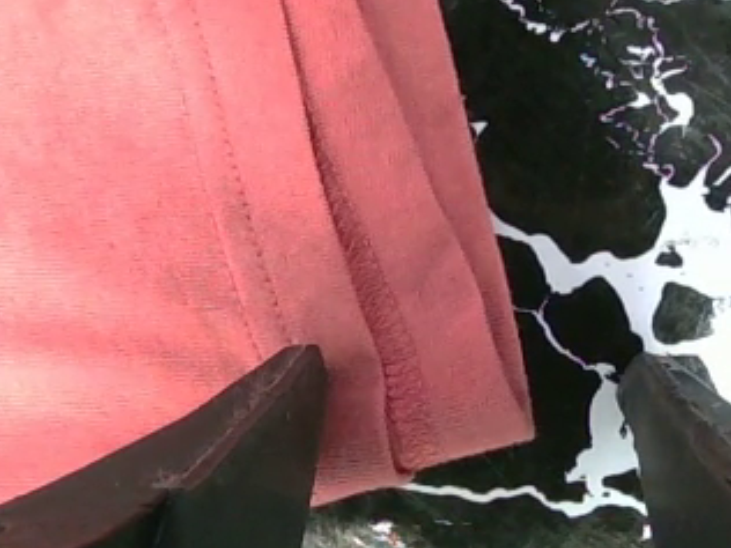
What's the distance from my viewpoint to the spot at (x=378, y=301) (inches)? Tell me briefly. 5.9 inches.
Find the distance between the spot at (x=1, y=438) and the camera. Report lengths in inches. Tell me briefly. 6.6 inches.
I want to know how far the spot at (x=133, y=521) is from the spot at (x=322, y=139). Report lengths in inches. Tell me briefly. The distance is about 3.2 inches.
